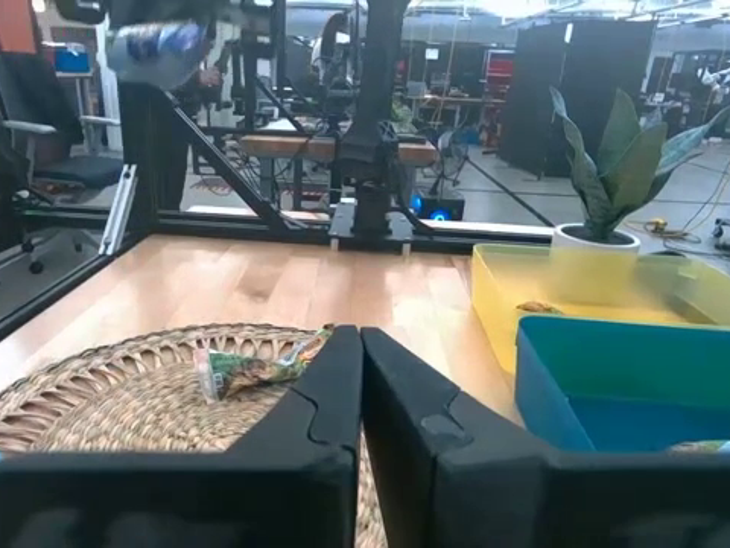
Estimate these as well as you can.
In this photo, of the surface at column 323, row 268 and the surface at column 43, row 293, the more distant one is the surface at column 323, row 268.
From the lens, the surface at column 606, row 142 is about 579 mm away.
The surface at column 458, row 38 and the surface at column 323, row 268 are 5021 mm apart.
